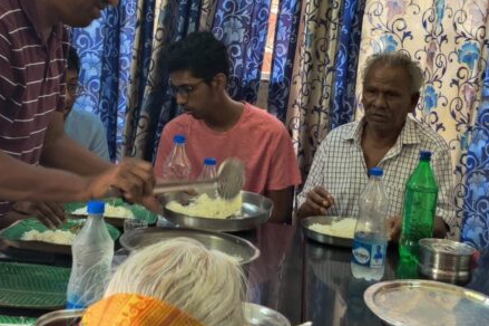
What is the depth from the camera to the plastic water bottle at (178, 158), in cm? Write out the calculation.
Edge pixels: (176, 134), (176, 181)
Actual span across the line of sight ≈ 19.8 cm
Span in pixels = 181 − 134 = 47 px
Focal length ≈ 800 px
Depth = focal length × actual span ÷ span in pixels = 800 × 19.8 ÷ 47 = 337.0 cm
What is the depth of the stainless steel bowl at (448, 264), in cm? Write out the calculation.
Edge pixels: (419, 259), (476, 259)
Actual span across the line of sight ≈ 18.4 cm
Span in pixels = 476 − 419 = 57 px
Depth = focal length × actual span ÷ span in pixels = 800 × 18.4 ÷ 57 = 258.2 cm
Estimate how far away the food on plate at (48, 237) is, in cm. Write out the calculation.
Edge pixels: (23, 233), (74, 239)
Actual span across the line of sight ≈ 17.1 cm
Span in pixels = √((74 − 23)² + (239 − 233)²) = 51 px
Depth = focal length × actual span ÷ span in pixels = 800 × 17.1 ÷ 51 = 268.2 cm
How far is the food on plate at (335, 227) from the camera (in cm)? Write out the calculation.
Edge pixels: (307, 226), (355, 230)
Actual span across the line of sight ≈ 17.6 cm
Span in pixels = √((355 − 307)² + (230 − 226)²) = 48 px
Depth = focal length × actual span ÷ span in pixels = 800 × 17.6 ÷ 48 = 293.3 cm
